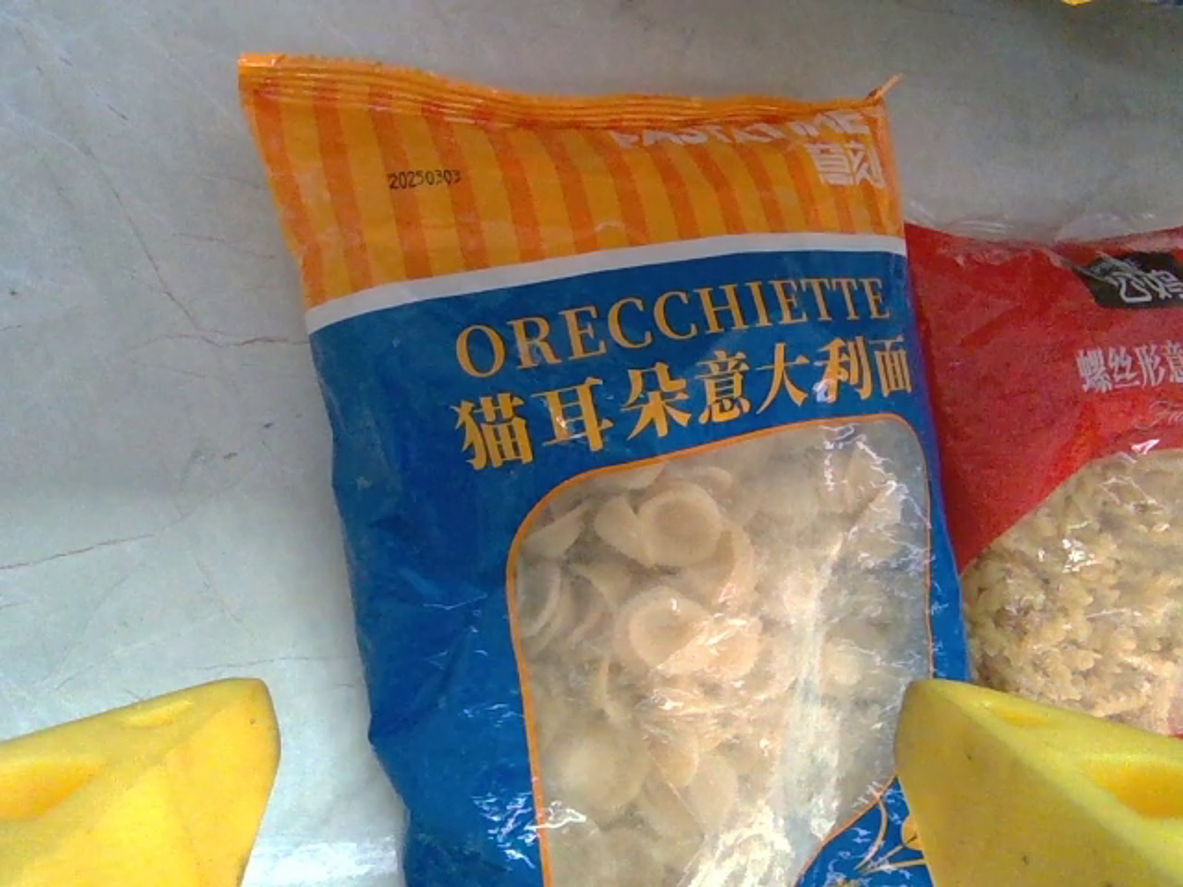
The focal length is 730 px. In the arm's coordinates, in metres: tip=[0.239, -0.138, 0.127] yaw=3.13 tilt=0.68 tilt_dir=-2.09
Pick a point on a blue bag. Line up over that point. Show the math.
Blue bag: pixel (629, 555)
Spot straight below the gripper: (462, 645)
Error right in the picture ≈ 0.037 m
Error up in the picture ≈ 0.020 m
Picture right, in the arm's axes = (cos(yaw), sin(yaw)) = (cos(3.13), sin(3.13)) = (-1.000, 0.012)
Picture up, in the arm's axes = (-sin(yaw), cos(yaw)) = (-0.012, -1.000)
Move = error right × picture right + error up × picture up = 0.037 × (-1.000, 0.012) + 0.020 × (-0.012, -1.000) = (-0.037, -0.020) m
Goal = tip + move = (0.239, -0.138) + (-0.037, -0.020) = (0.202, -0.158) m
Distance to move = √((-0.037)² + (-0.020)²) = 0.042 m
Lined up to begin with (within 0.02 m)? 0.042 ≥ 0.02, so no
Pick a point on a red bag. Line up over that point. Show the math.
Red bag: pixel (1073, 462)
Spot straight below the gripper: (462, 645)
Error right in the picture ≈ 0.181 m
Error up in the picture ≈ 0.045 m
Picture right, in the arm's axes = (cos(yaw), sin(yaw)) = (cos(3.13), sin(3.13)) = (-1.000, 0.012)
Picture up, in the arm's axes = (-sin(yaw), cos(yaw)) = (-0.012, -1.000)
Move = error right × picture right + error up × picture up = 0.181 × (-1.000, 0.012) + 0.045 × (-0.012, -1.000) = (-0.182, -0.043) m
Goal = tip + move = (0.239, -0.138) + (-0.182, -0.043) = (0.057, -0.181) m
Distance to move = √((-0.182)² + (-0.043)²) = 0.187 m
Lined up to begin with (within 0.02 m)? 0.187 ≥ 0.02, so no
